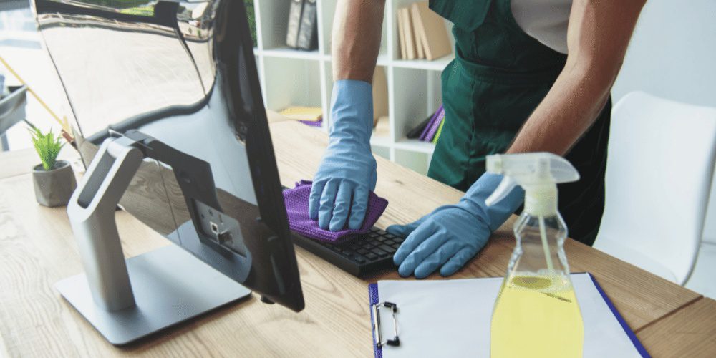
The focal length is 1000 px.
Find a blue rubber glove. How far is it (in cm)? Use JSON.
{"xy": [346, 160], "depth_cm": 189.5}
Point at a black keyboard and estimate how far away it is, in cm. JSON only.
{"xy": [356, 250], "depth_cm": 164.4}
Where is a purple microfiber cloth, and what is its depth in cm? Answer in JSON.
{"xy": [312, 226], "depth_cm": 171.2}
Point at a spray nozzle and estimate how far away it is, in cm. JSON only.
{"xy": [530, 177], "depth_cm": 116.7}
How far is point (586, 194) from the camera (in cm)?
206.9
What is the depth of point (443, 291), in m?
1.543
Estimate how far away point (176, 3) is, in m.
1.292
